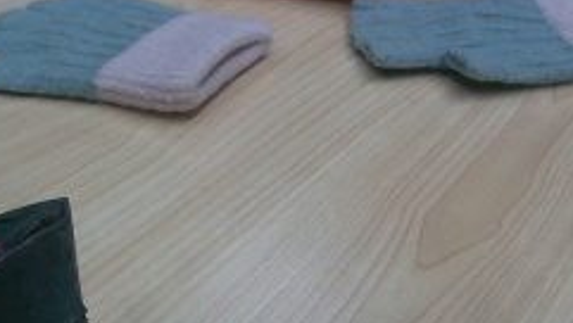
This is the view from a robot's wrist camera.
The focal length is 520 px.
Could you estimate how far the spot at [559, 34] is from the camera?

~26.2 centimetres

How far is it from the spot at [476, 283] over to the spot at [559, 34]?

~16.6 centimetres

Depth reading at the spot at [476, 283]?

~15.5 centimetres

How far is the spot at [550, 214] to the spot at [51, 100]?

~21.8 centimetres

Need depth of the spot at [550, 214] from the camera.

~18.0 centimetres

